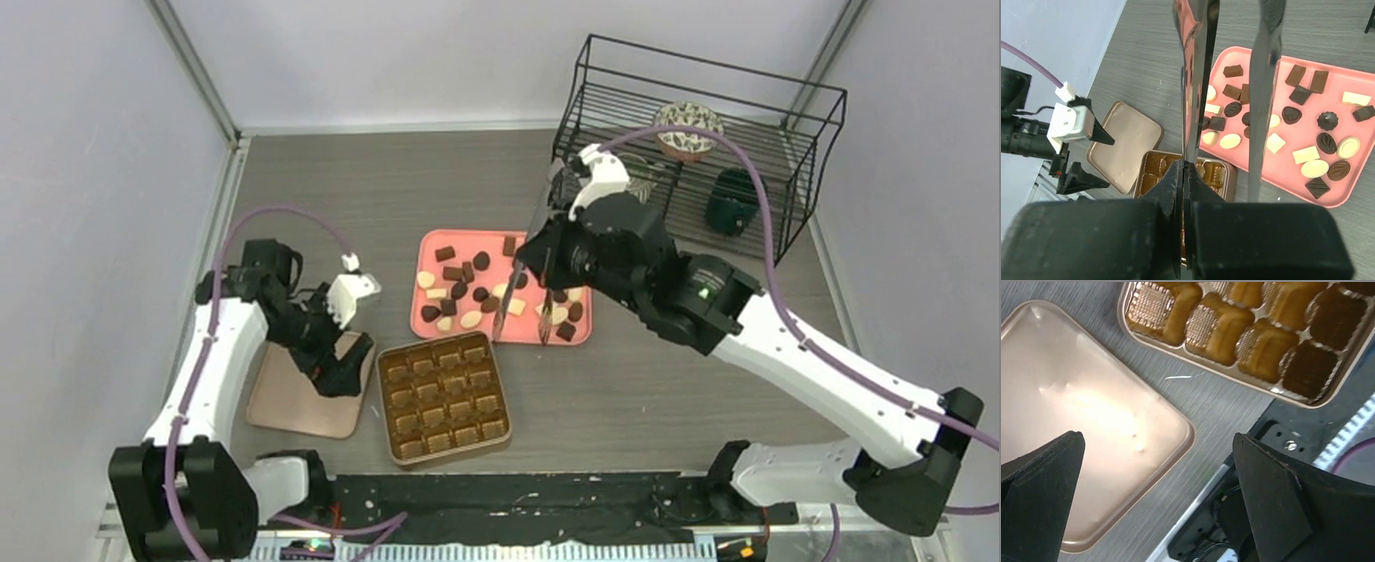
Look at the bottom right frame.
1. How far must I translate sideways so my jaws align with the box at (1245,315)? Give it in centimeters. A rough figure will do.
7 right
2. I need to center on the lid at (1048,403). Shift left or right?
left
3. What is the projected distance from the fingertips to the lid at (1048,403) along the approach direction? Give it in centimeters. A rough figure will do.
6
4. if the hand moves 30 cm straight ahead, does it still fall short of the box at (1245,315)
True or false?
false
